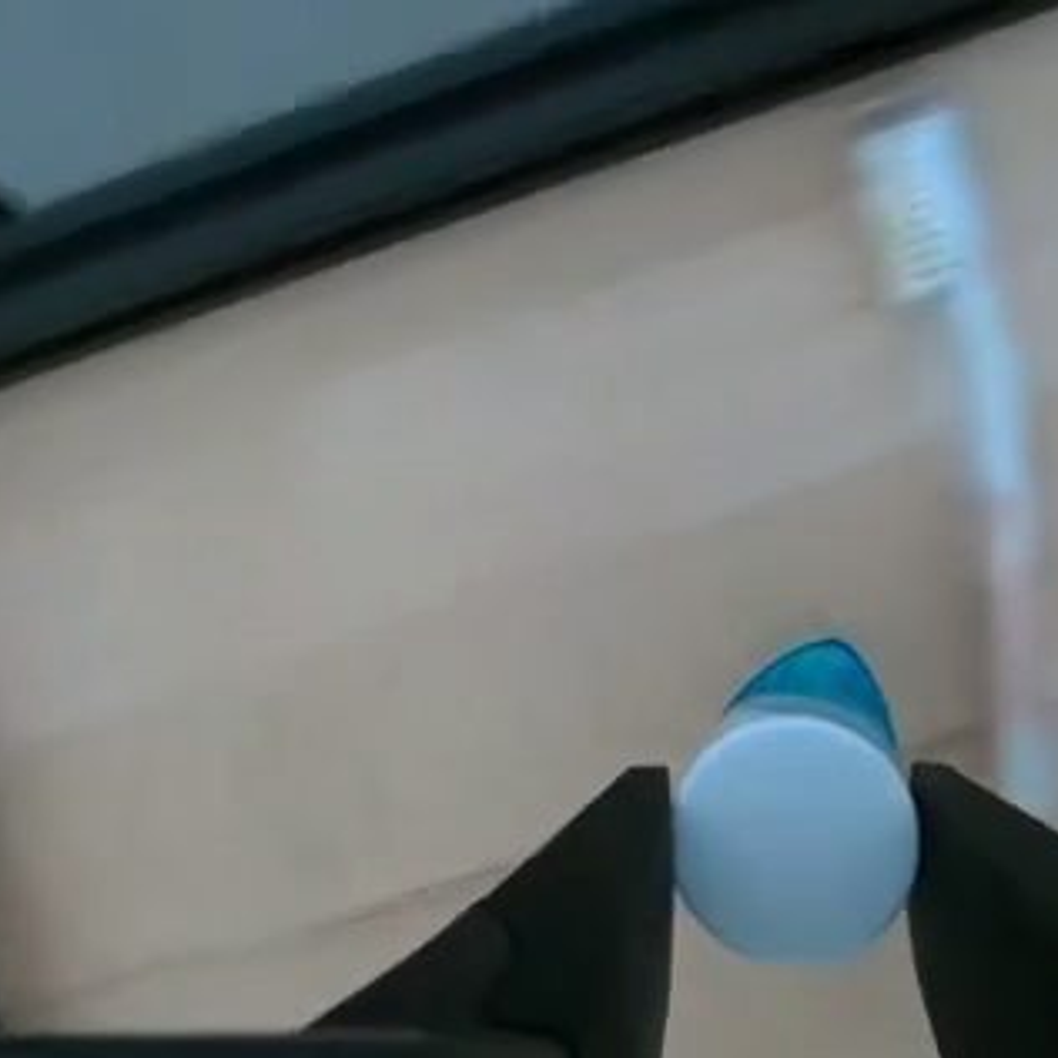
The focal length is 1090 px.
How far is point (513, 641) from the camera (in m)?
0.186
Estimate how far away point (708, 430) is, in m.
0.183
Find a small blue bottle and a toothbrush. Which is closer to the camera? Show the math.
Small blue bottle: pixel (795, 821), depth: about 9.7 cm
Toothbrush: pixel (972, 436), depth: about 17.9 cm
Comparison: 9.7 < 17.9
Closer: small blue bottle
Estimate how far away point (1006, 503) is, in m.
0.178
